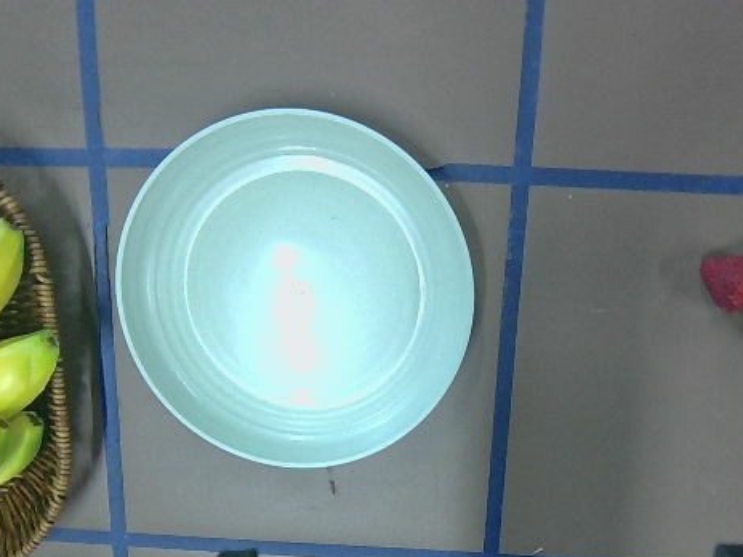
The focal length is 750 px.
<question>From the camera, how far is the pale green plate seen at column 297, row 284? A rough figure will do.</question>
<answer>43 cm</answer>
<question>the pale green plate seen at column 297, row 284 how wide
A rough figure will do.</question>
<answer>20 cm</answer>
